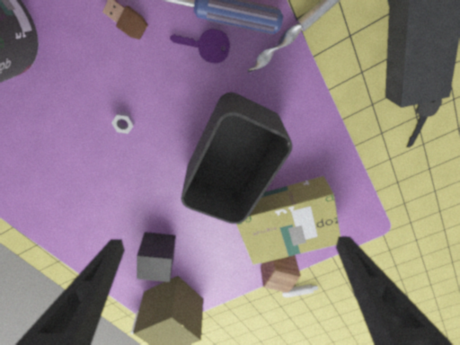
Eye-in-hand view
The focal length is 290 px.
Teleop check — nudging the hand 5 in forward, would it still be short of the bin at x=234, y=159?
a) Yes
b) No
a
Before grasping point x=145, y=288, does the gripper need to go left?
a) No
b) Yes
b
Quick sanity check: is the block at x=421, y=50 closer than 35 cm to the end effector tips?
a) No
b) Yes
b
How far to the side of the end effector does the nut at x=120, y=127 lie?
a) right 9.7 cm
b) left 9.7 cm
b
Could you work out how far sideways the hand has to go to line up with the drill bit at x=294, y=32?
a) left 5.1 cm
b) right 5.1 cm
b
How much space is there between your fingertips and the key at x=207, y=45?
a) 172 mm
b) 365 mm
a
